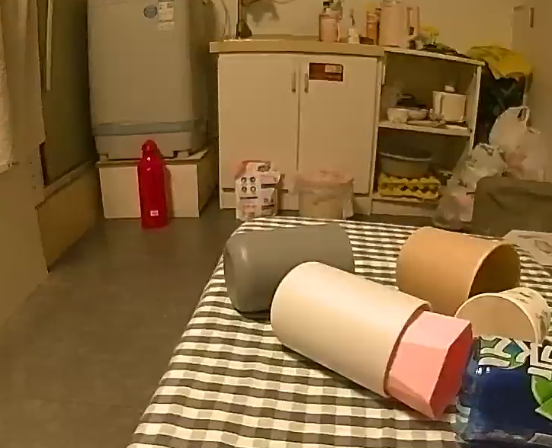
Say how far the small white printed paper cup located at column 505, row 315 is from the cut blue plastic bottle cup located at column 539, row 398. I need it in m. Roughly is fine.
0.08 m
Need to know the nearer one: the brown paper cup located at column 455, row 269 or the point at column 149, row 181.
the brown paper cup located at column 455, row 269
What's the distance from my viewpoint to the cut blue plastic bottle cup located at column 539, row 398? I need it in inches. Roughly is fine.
9 in
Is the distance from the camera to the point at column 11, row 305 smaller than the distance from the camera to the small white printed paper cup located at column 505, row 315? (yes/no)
no
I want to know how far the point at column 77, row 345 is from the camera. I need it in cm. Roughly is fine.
117 cm
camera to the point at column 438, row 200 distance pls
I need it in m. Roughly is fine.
2.13 m
